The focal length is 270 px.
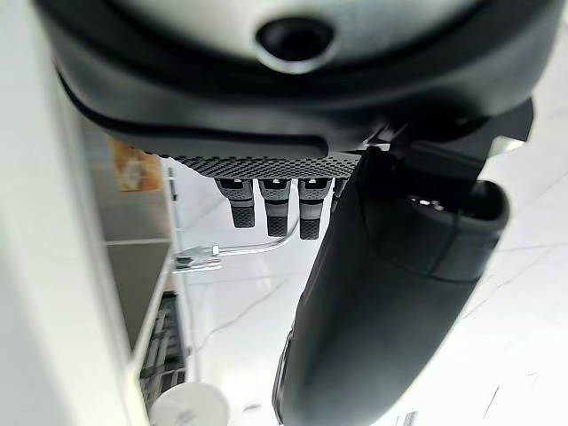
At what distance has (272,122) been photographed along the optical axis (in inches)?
2.24

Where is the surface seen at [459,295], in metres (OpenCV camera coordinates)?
(0.037, 0.016, 0.061)

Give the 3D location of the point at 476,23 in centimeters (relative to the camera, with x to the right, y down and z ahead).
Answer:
(2.8, -3.1, 4.1)

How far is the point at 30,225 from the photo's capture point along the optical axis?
196mm

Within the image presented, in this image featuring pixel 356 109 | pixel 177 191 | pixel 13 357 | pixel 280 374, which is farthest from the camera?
pixel 177 191

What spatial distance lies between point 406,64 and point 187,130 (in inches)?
1.82

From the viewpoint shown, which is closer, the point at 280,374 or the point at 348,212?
the point at 348,212

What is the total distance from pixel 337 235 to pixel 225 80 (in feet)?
0.138

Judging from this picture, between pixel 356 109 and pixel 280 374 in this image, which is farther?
pixel 280 374

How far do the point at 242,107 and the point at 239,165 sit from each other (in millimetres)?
36

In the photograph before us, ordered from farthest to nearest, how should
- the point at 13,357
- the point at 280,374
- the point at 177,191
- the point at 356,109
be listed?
1. the point at 177,191
2. the point at 13,357
3. the point at 280,374
4. the point at 356,109

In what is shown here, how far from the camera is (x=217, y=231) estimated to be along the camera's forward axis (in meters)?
0.642

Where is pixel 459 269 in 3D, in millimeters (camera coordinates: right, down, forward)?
(35, 10, 58)

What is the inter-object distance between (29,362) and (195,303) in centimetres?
54.4

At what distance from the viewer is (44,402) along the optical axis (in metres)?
0.198

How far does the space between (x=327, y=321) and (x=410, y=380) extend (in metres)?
0.029

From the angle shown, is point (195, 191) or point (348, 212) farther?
point (195, 191)

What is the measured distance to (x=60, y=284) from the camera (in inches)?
8.73

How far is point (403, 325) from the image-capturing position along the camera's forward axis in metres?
0.066

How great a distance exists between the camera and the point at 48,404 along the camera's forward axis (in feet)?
0.659

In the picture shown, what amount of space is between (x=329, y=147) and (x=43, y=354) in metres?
0.267

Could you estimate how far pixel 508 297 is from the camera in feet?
2.830

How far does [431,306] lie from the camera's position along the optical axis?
0.206 ft
